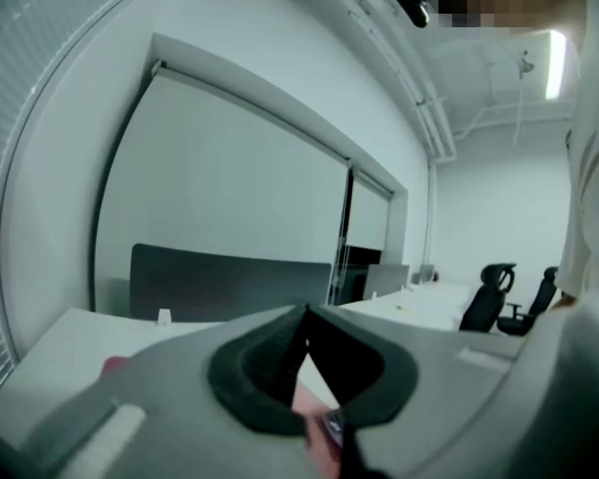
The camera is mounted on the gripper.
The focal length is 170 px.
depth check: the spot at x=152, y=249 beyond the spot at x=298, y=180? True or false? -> False.
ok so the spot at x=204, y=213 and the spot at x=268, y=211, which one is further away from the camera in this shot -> The spot at x=268, y=211.
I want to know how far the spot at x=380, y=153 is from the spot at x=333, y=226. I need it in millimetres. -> Approximately 720 millimetres.
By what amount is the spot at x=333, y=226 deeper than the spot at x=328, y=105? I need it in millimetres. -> Approximately 374 millimetres.
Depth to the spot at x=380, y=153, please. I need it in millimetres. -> Approximately 1183 millimetres.
